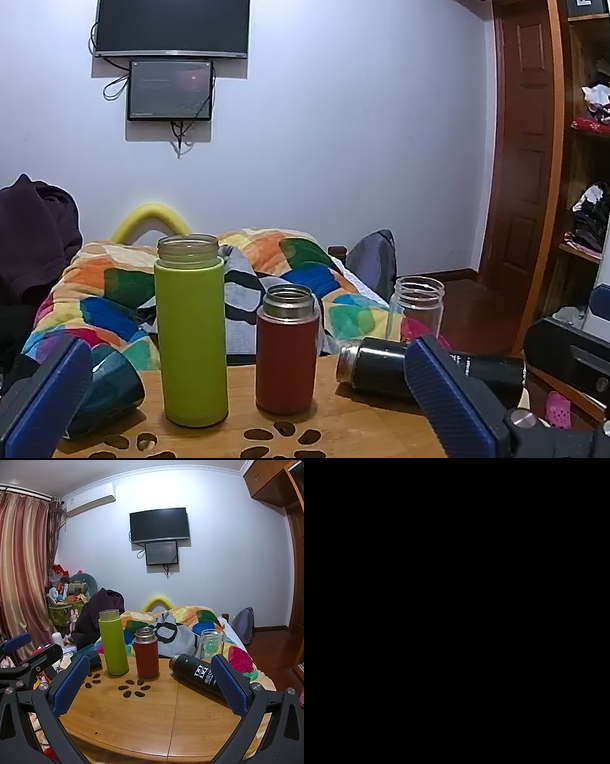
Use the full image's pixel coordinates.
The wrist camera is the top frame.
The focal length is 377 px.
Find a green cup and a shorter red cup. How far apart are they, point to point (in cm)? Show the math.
Green cup: at (190, 332), depth: about 31.1 cm
Shorter red cup: at (288, 350), depth: about 33.5 cm
Gap across the image: about 9.0 cm
Depth gap = 33.5 - 31.1 = 2.4 cm
Straight-line distance = sqrt(gap across the image^2 + depth gap^2) = sqrt(9.0^2 + 2.4^2) = 9.3 cm
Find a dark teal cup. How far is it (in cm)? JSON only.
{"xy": [110, 390], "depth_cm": 30.4}
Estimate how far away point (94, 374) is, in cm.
30.3
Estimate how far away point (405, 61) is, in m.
1.946
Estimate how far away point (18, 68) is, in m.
1.490
